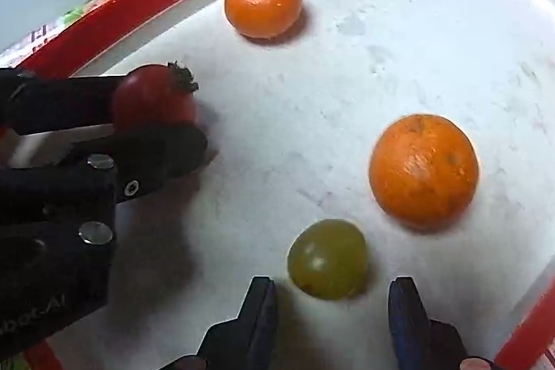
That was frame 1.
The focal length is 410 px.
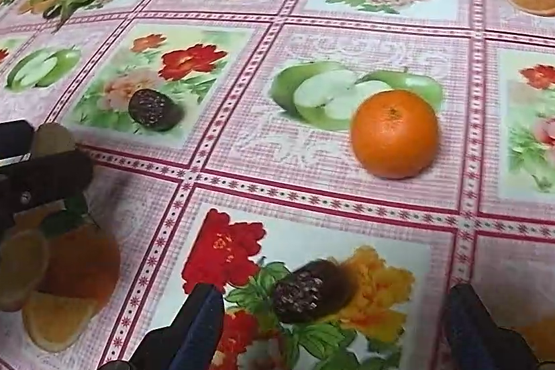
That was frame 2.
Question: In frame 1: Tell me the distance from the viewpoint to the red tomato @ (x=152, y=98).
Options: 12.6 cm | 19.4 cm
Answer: 12.6 cm

